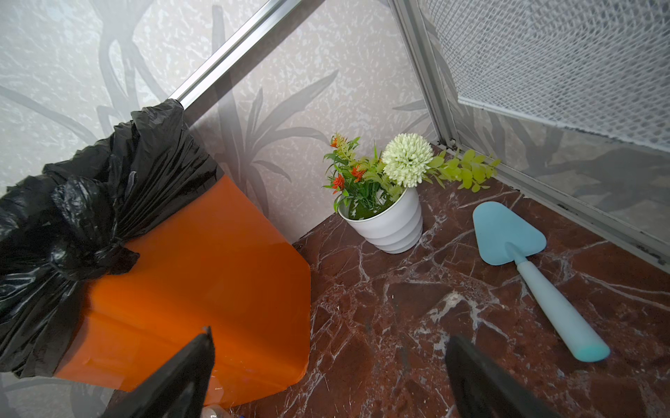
If something struck the blue trowel near [507, 231] on its left as seen in the photo, would the blue trowel near [507, 231] move toward the middle or the edge of the frame?
Options: the edge | the middle
Answer:
the edge
Gripper shoves the blue trowel near [507, 231] sideways, camera view: which way does it go, left or right?
Options: left | right
Answer:
right
